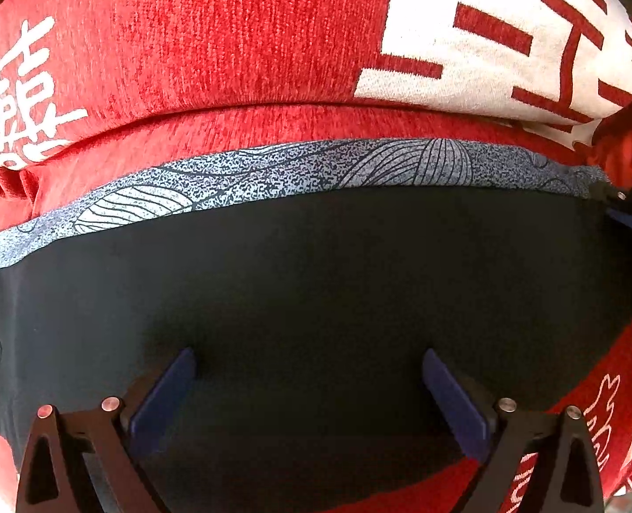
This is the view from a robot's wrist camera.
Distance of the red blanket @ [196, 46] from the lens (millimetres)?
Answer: 100 mm.
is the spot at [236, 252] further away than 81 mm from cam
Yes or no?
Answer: Yes.
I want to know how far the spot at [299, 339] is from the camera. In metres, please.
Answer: 0.109 m.
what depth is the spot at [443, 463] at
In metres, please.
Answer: 0.087 m.
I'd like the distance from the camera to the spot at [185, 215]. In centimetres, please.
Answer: 13.1 cm.
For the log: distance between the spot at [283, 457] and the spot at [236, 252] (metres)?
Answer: 0.096 m.
